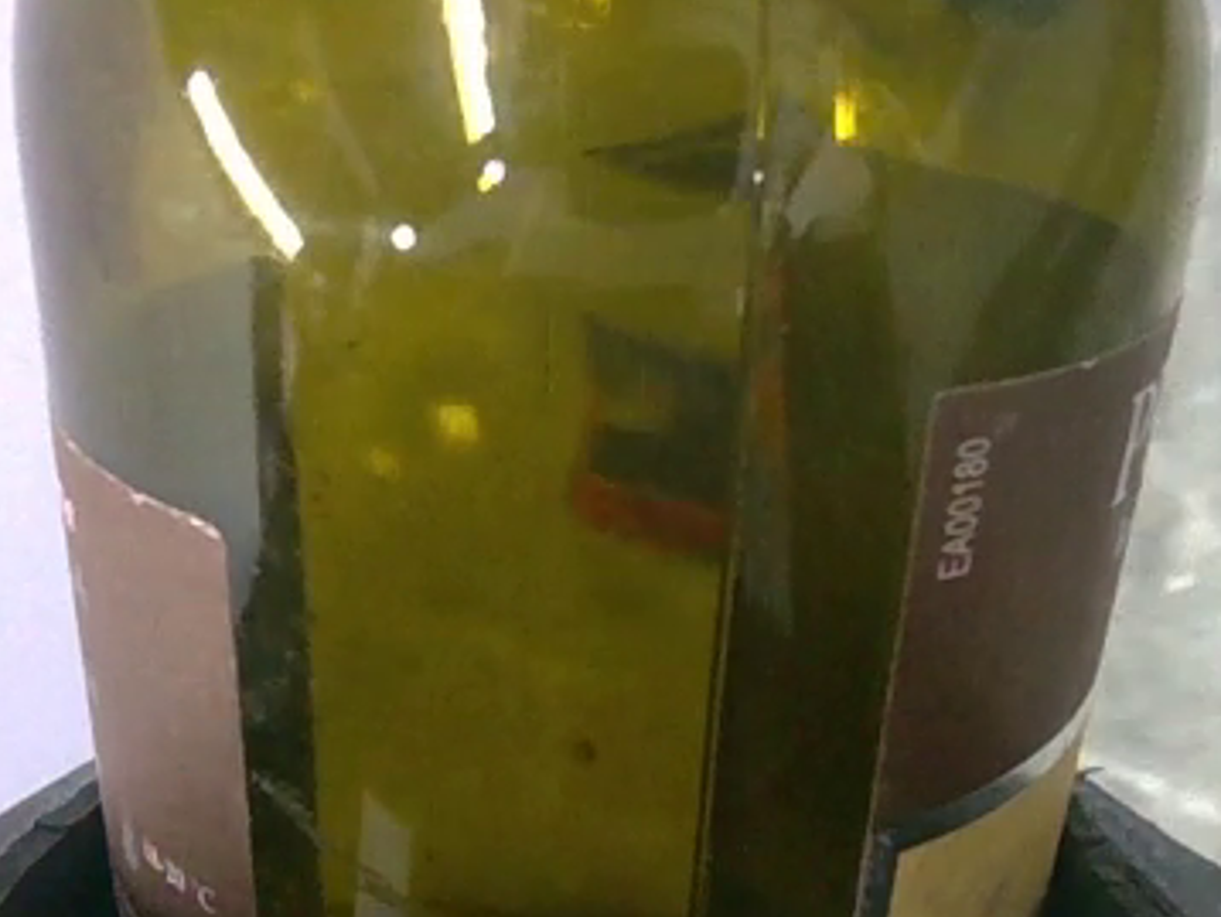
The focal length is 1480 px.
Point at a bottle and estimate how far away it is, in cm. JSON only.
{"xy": [612, 107], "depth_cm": 6.6}
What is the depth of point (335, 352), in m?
0.070
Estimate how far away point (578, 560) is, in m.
0.073
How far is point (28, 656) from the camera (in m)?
0.628
